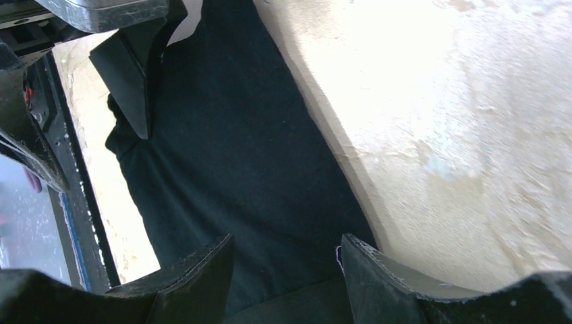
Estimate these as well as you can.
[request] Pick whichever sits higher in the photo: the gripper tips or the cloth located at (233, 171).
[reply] the cloth located at (233, 171)
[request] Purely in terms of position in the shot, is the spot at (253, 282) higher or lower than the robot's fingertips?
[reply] lower
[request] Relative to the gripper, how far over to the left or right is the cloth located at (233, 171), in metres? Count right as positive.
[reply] -0.036
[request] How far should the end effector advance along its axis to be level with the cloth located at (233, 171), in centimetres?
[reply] 5.9
